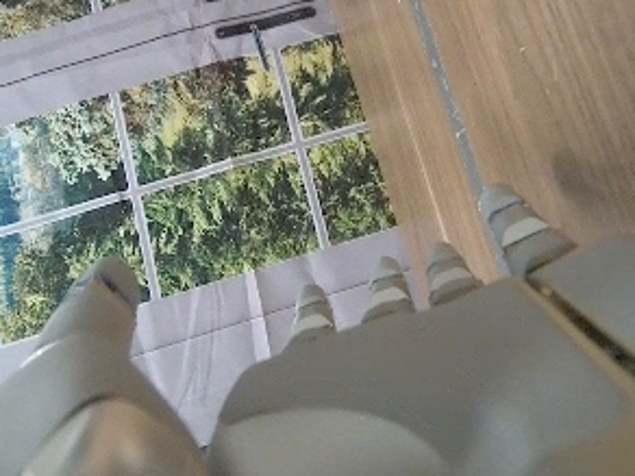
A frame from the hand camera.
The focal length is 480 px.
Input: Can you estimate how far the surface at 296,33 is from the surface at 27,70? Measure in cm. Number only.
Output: 32.9
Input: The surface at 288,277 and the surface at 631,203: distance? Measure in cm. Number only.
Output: 40.6
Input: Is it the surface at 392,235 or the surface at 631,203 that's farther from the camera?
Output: surface at 392,235
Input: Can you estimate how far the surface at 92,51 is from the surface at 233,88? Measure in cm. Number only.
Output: 17.8
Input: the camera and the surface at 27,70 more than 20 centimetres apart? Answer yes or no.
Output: Yes
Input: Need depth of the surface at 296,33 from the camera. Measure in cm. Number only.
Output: 57.0
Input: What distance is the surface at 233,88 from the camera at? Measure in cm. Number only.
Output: 55.9
